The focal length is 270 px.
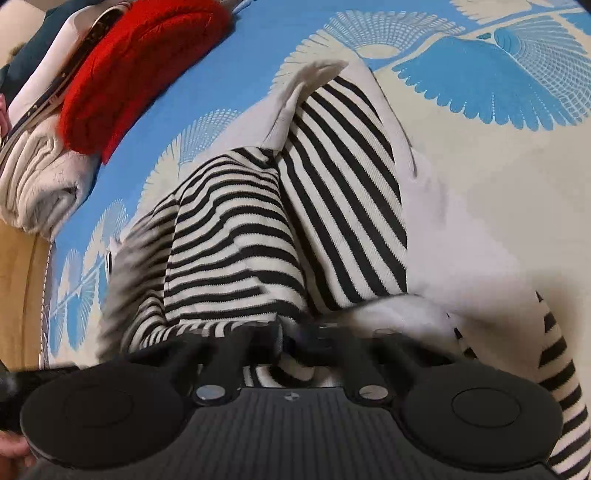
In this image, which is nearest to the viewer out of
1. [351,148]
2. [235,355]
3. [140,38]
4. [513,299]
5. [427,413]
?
[427,413]

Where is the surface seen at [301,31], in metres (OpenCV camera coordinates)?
(0.012, -0.344, 0.340)

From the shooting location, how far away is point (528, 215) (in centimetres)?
13.6

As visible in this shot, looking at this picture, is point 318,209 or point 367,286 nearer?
point 367,286

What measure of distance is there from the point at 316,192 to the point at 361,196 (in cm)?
4.0

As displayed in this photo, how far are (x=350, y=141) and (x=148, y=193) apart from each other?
0.36 m

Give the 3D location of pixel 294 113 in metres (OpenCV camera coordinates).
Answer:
(0.000, -0.141, 0.267)

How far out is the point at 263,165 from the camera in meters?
0.24

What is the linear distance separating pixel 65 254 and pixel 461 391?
40.88 inches

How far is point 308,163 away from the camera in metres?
0.23

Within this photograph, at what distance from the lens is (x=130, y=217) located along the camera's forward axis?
17.37 inches

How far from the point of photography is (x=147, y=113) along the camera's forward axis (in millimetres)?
598

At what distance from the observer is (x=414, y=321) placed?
0.501 feet

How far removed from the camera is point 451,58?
0.20 m

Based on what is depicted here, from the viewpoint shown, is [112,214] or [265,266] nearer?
[265,266]

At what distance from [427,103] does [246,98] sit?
0.25 m

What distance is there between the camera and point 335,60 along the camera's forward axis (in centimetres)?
26.5

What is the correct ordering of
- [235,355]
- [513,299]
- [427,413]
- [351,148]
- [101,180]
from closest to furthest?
1. [427,413]
2. [235,355]
3. [513,299]
4. [351,148]
5. [101,180]

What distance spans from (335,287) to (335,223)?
4.7cm

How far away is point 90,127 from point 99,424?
836mm

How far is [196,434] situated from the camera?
42 mm

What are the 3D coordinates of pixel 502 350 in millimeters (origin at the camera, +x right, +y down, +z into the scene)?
(129, 63, 125)

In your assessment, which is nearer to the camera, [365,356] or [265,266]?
[365,356]
